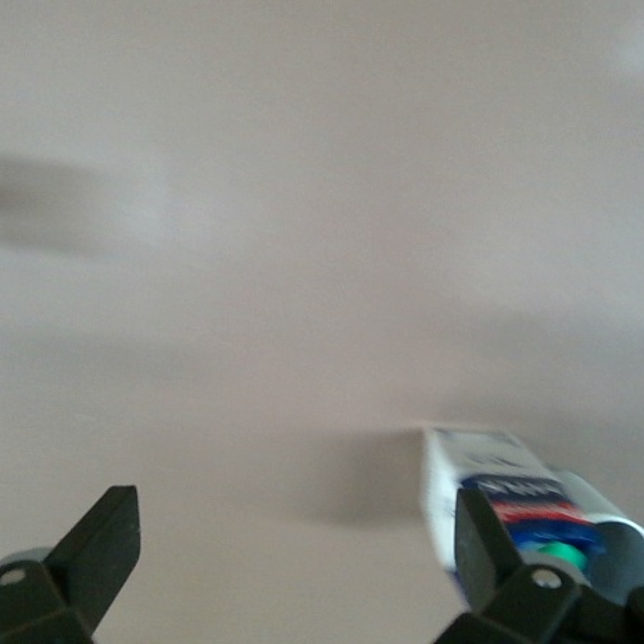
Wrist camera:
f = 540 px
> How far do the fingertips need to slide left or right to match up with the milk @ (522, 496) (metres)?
0.133 m to the right
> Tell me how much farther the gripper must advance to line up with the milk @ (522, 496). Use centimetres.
Approximately 17.3 cm
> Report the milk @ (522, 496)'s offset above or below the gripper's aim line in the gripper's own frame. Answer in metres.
0.068 m down
